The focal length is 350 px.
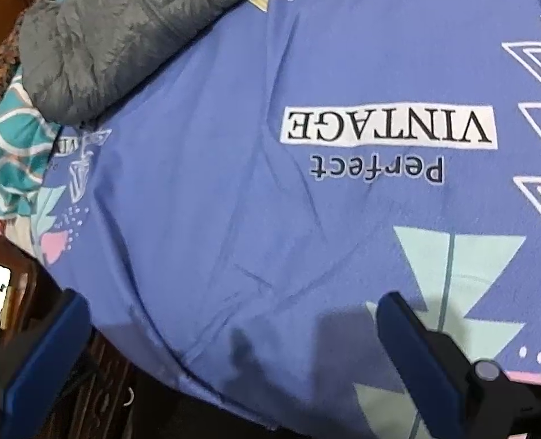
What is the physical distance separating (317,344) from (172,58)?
0.422 meters

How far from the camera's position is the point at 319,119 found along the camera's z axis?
11.15 inches

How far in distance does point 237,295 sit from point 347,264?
0.084 meters

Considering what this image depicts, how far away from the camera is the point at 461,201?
213mm

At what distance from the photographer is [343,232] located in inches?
9.63

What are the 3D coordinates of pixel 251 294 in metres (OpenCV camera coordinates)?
(-0.014, 0.054, 0.254)

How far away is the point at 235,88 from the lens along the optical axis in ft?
1.132

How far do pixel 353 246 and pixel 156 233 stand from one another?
19.1 centimetres

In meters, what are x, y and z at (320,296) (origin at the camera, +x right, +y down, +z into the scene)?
(0.034, 0.052, 0.232)

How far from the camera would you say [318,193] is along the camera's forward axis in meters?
0.264

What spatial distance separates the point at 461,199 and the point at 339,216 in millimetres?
88

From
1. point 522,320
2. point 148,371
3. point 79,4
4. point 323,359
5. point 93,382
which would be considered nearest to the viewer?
point 522,320

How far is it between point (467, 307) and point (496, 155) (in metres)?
0.104

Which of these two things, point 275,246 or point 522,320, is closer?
point 522,320

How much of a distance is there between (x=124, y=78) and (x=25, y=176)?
0.276 m

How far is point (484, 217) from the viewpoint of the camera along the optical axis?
20.2cm

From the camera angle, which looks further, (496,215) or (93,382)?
(93,382)

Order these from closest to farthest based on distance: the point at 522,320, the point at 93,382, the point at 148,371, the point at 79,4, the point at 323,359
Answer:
the point at 522,320 → the point at 323,359 → the point at 148,371 → the point at 79,4 → the point at 93,382

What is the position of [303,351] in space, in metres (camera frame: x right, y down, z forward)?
(0.023, 0.087, 0.224)

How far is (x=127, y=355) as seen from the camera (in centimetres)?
30.6

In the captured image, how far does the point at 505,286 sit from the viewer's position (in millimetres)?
181

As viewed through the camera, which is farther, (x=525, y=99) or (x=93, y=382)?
(x=93, y=382)

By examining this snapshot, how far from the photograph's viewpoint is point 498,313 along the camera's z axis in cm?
17.8
